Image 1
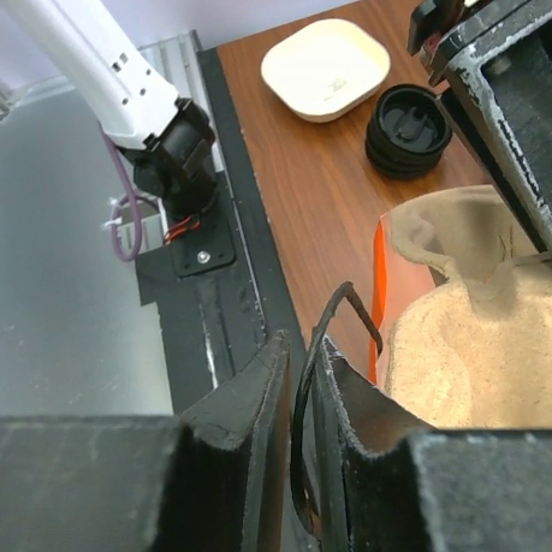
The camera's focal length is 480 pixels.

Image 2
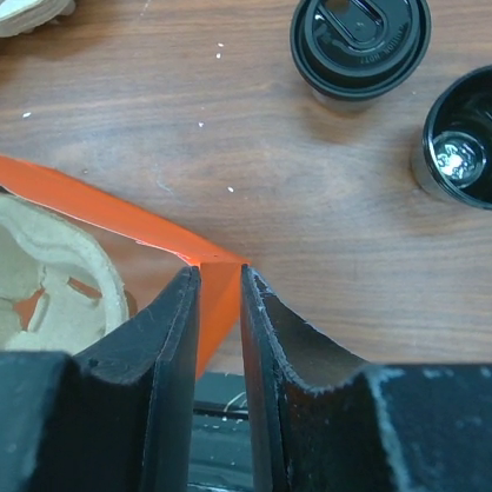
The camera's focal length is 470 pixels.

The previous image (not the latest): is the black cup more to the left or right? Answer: Right.
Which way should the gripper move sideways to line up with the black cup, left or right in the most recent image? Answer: Right.
